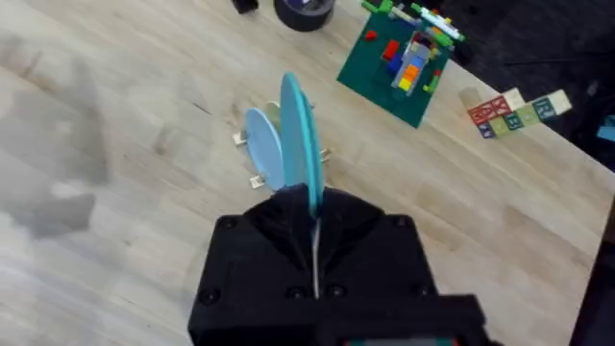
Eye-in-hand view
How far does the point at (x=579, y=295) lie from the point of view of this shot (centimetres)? In camera coordinates, the point at (x=579, y=295) has a depth of 63.2cm.
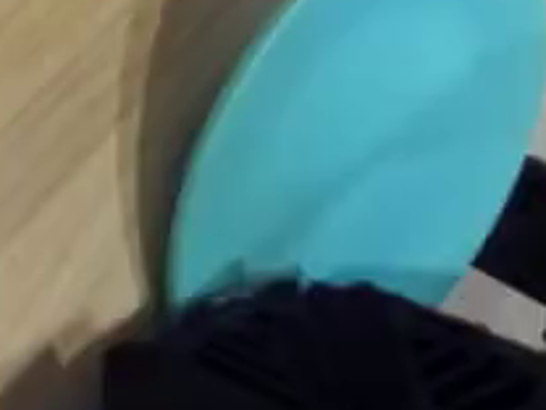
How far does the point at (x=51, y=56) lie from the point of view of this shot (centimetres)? In camera coordinates, the point at (x=51, y=56) has a depth of 14.5cm.
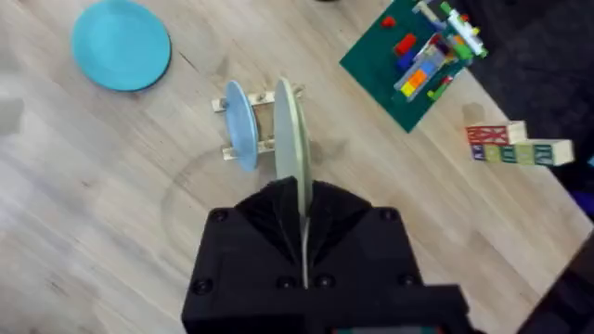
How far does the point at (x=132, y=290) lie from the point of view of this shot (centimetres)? In camera coordinates, the point at (x=132, y=290) has a depth of 46.6cm.
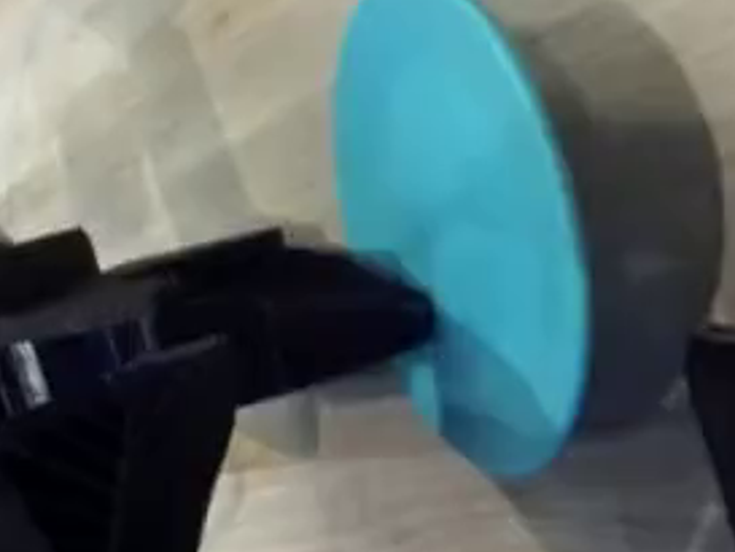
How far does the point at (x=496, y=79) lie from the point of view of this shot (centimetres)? In camera coordinates, the point at (x=496, y=79) has a depth of 18.3cm.
